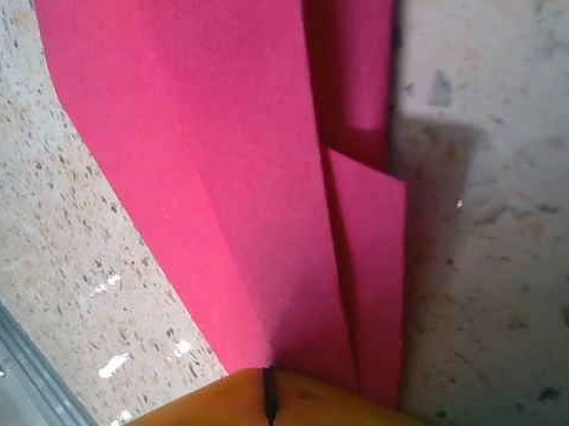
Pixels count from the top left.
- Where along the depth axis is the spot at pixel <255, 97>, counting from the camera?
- about 0.064 meters
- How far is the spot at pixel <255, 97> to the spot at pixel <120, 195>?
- about 0.058 meters
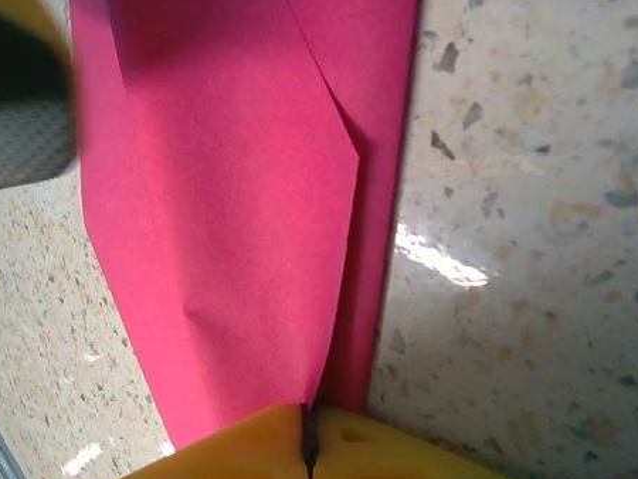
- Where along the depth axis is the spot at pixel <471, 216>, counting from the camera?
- about 0.067 meters
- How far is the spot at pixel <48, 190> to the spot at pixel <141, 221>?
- about 0.056 meters
